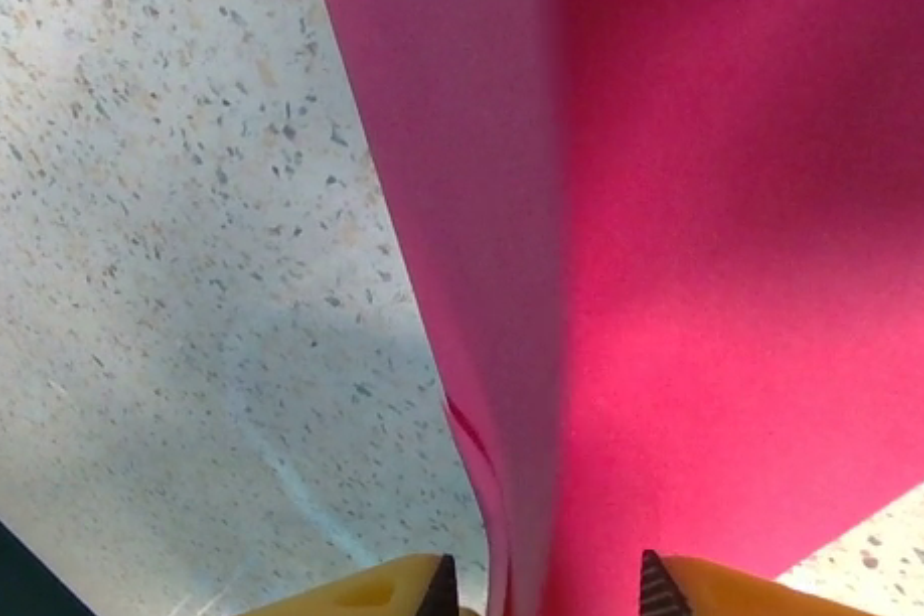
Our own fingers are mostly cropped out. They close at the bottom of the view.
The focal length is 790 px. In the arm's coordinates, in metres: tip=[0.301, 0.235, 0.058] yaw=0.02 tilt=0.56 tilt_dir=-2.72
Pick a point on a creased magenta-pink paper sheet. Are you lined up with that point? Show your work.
Creased magenta-pink paper sheet: at (703, 75)
Where the gripper would land: (683, 380)
Error right in the picture ≈ -0.003 m
Error up in the picture ≈ 0.048 m
Picture right, in the arm's axes = (cos(yaw), sin(yaw)) = (cos(0.02), sin(0.02)) = (1.000, 0.020)
Picture up, in the arm's axes = (-sin(yaw), cos(yaw)) = (-0.020, 1.000)
Move = error right * picture right + error up * picture up = -0.003 * (1.000, 0.020) + 0.048 * (-0.020, 1.000) = (-0.004, 0.048) m
Goal = tip + move = (0.301, 0.235) + (-0.004, 0.048) = (0.297, 0.283) m
Length of the move = sqrt((-0.004)^2 + 0.048^2) = 0.048 m
Lined up (within 0.02 m)? 0.048 >= 0.02, so no
